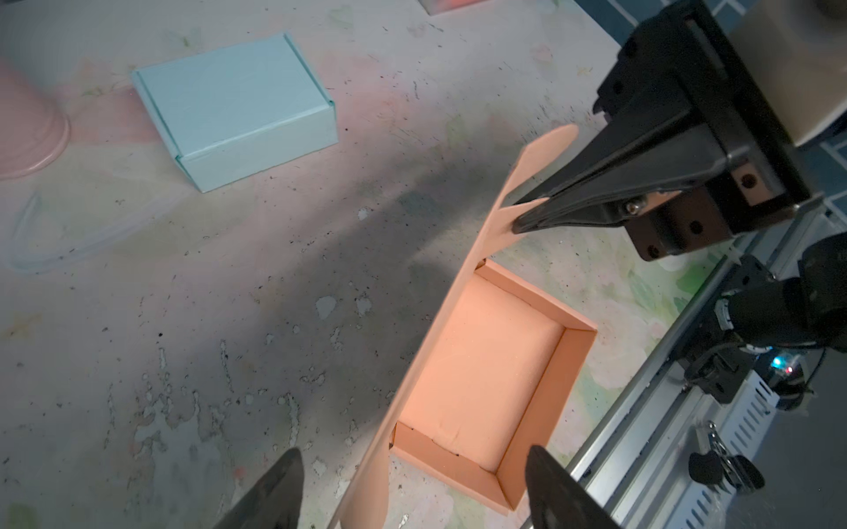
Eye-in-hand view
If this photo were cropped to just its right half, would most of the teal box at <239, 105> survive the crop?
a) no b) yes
a)
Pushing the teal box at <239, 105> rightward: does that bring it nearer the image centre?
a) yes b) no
a)
